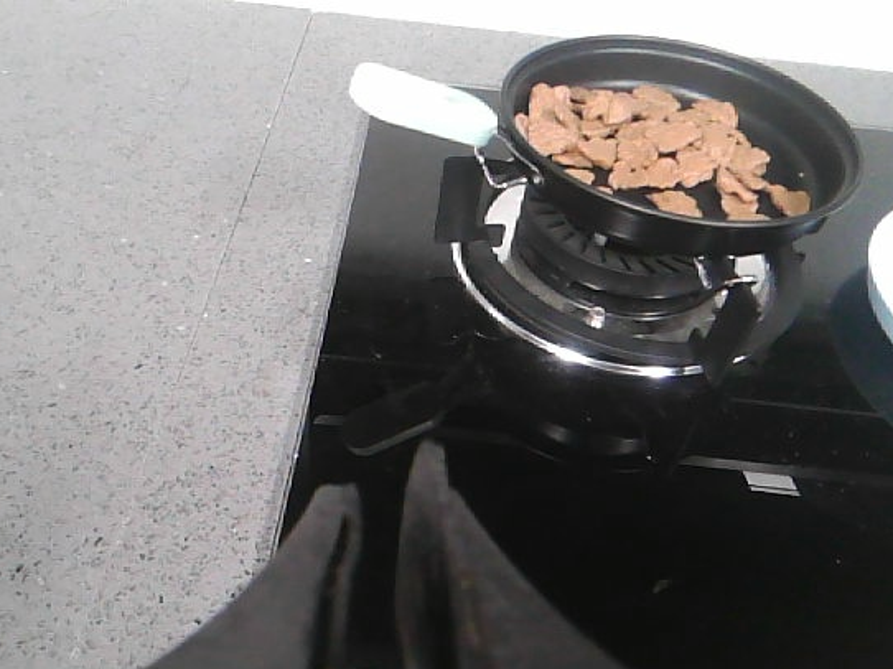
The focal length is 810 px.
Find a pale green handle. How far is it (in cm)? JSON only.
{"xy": [397, 98], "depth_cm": 31.4}
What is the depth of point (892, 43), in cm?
61.8
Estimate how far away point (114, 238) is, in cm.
43.1
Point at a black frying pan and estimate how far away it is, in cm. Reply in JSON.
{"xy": [811, 144], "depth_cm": 39.4}
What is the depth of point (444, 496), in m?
0.117
